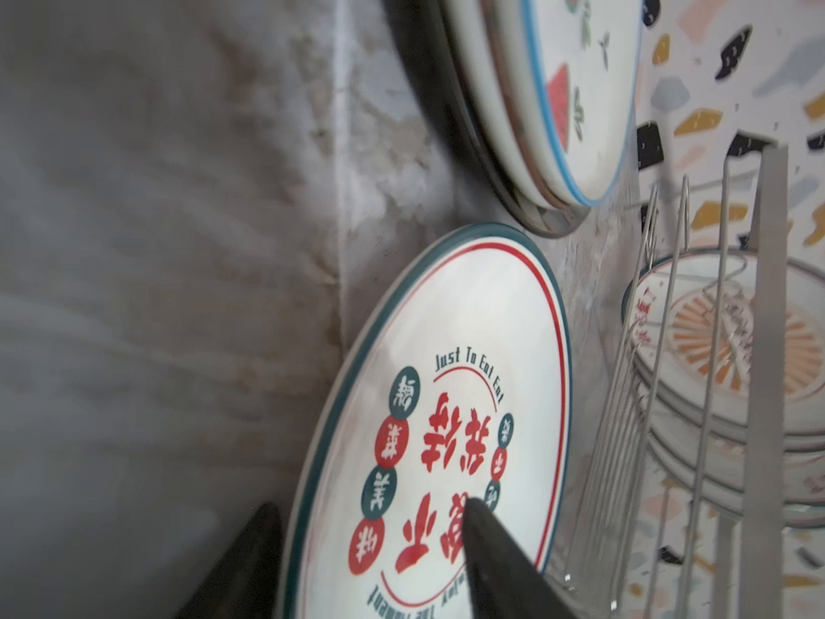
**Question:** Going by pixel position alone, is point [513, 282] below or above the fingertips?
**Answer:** above

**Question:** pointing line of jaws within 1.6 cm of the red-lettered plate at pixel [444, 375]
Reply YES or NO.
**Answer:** NO

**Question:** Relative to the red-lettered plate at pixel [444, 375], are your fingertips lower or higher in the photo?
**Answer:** lower

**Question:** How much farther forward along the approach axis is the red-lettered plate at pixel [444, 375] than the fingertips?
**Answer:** 1.9 in

